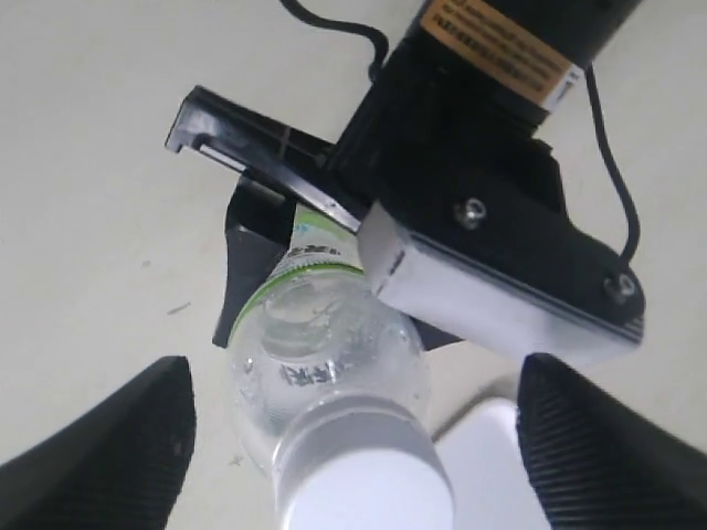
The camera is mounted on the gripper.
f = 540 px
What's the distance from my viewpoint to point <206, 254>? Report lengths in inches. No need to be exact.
13 in
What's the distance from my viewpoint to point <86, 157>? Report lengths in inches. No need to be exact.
11 in
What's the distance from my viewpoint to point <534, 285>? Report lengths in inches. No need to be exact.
5 in
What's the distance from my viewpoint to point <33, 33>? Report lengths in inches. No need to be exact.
11 in
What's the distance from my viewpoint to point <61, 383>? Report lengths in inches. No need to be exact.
12 in
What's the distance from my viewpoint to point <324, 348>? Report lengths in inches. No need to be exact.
6 in
